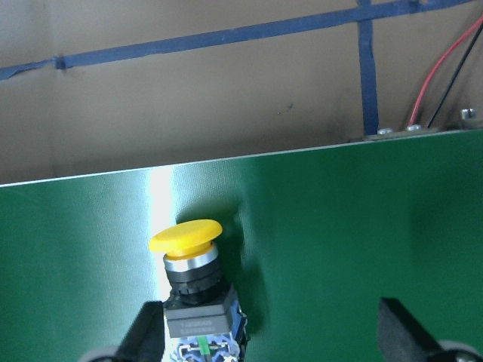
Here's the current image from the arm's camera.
For the yellow button near (189, 264), what's the left/right correction for the gripper in centimeters? Use signs: + is right.
=> -3.9
How far forward of the tool tip is the yellow button near (189, 264), along the tool axis in centimeters?
=> 2.0
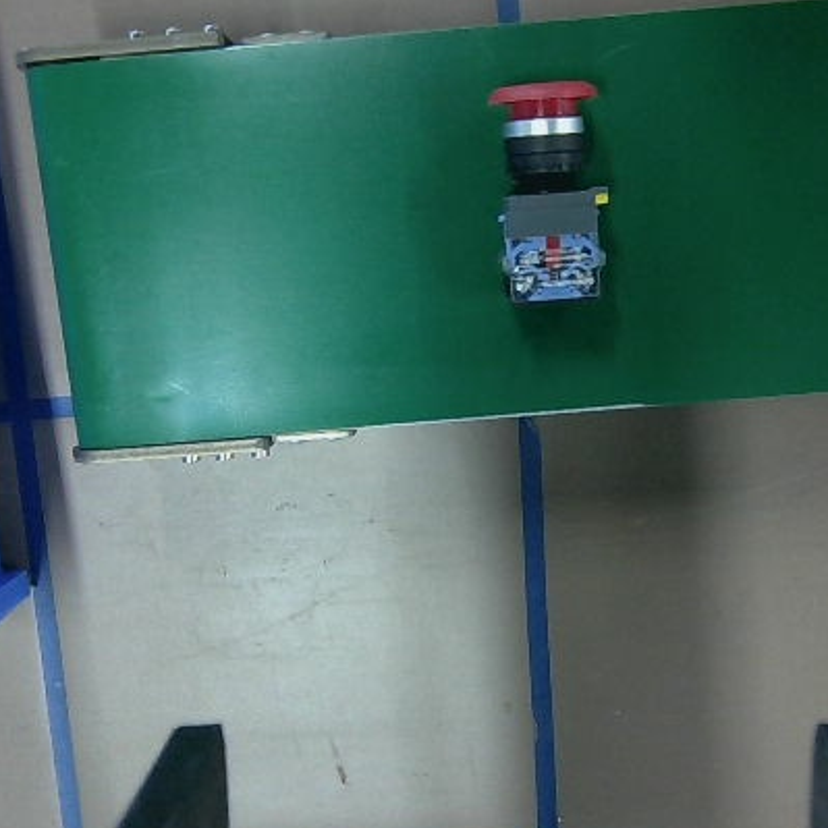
For the red button near (550, 187), what's the left/right correction for the gripper in centimeters? Count right as positive.
=> 2.3
How far forward of the tool tip is the red button near (550, 187), along the tool axis in centimeters?
=> 22.4
